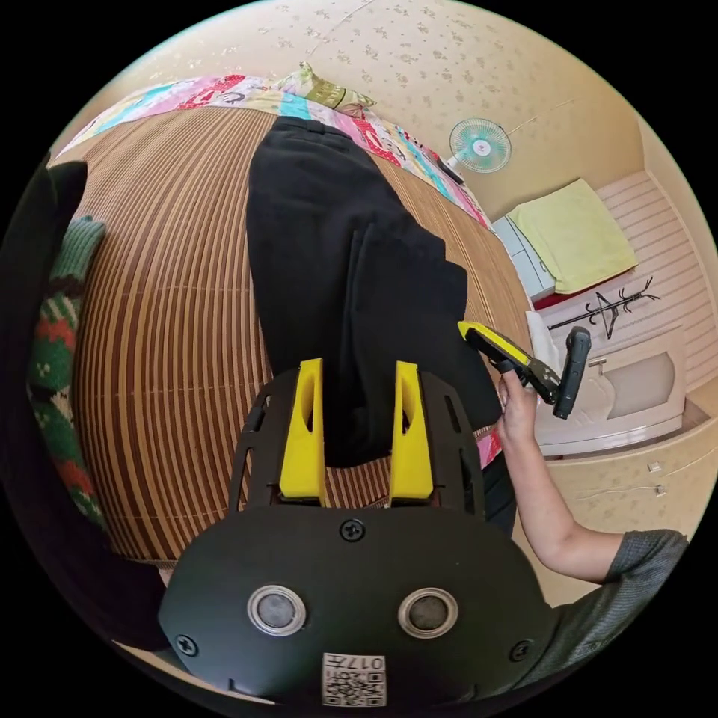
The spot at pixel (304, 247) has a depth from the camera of 24.4 cm.
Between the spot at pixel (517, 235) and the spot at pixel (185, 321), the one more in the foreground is the spot at pixel (185, 321).
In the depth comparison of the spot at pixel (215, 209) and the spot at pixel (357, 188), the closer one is the spot at pixel (215, 209).
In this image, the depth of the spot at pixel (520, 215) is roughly 156.1 cm.
